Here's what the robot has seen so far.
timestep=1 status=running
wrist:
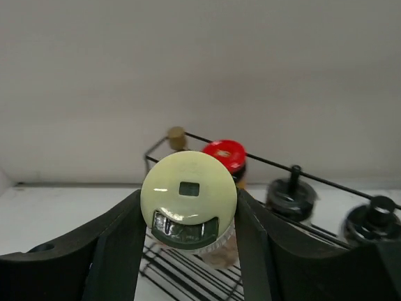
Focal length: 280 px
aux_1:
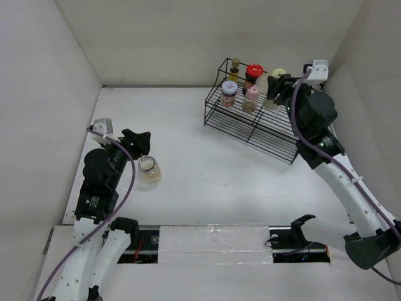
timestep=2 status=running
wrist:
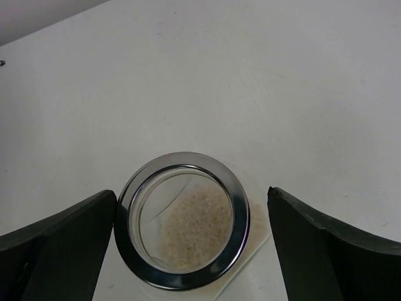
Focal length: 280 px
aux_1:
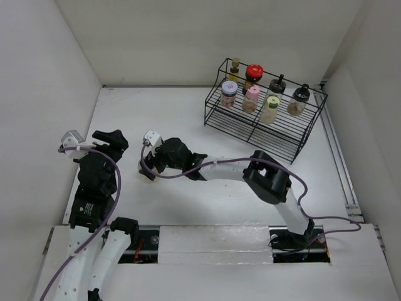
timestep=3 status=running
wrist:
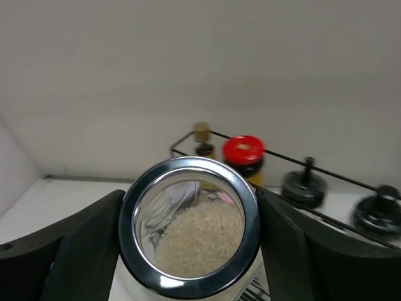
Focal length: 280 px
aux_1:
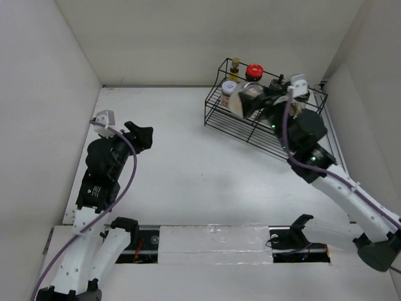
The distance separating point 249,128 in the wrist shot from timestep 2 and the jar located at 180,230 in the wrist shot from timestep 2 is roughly 11.2 centimeters.
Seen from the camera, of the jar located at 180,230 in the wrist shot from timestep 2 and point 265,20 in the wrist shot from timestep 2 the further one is point 265,20 in the wrist shot from timestep 2.
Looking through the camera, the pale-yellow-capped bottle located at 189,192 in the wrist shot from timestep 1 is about 12.9 centimeters away.
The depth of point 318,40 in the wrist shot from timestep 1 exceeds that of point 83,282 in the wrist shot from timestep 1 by 40.5 centimeters.
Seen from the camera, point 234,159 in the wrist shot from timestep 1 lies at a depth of 37.1 centimeters.
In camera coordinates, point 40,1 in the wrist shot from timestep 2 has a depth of 34.5 centimeters.
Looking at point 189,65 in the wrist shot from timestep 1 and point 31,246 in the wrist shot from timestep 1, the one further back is point 31,246 in the wrist shot from timestep 1.
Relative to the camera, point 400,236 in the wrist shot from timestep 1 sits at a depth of 28.0 centimeters.
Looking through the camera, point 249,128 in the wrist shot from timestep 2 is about 26.0 centimeters away.
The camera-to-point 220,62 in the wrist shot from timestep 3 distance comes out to 57.1 centimeters.
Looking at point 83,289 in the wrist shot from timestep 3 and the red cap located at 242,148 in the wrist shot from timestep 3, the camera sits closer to point 83,289 in the wrist shot from timestep 3.
